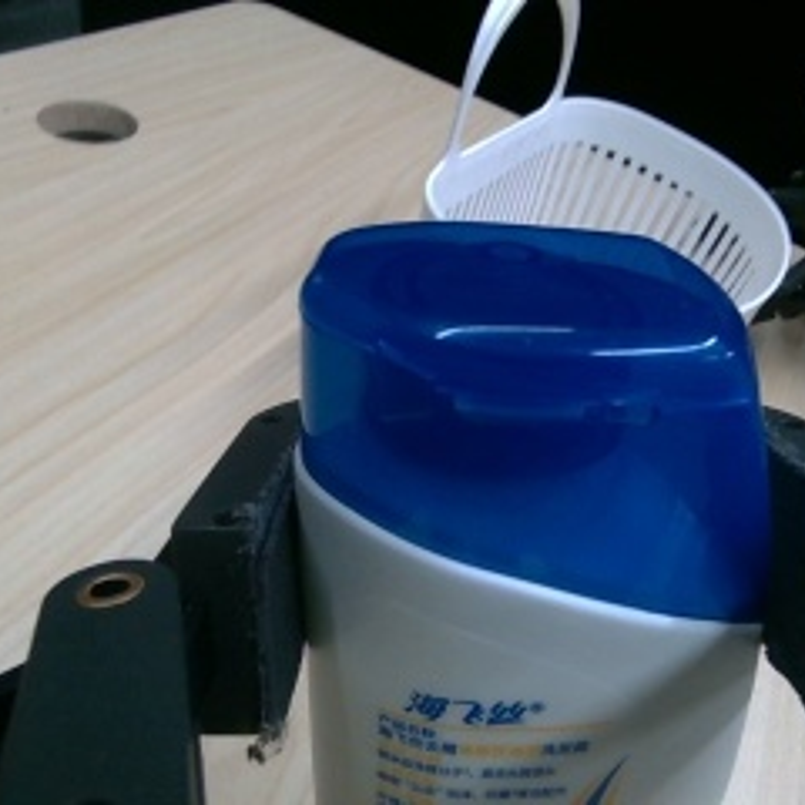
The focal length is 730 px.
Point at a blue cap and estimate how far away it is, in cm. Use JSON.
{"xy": [538, 404], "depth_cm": 6.8}
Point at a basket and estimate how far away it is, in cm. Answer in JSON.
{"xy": [622, 186], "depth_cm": 32.6}
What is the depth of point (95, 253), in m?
0.318
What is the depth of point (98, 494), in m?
0.237
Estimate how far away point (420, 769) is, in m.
0.081
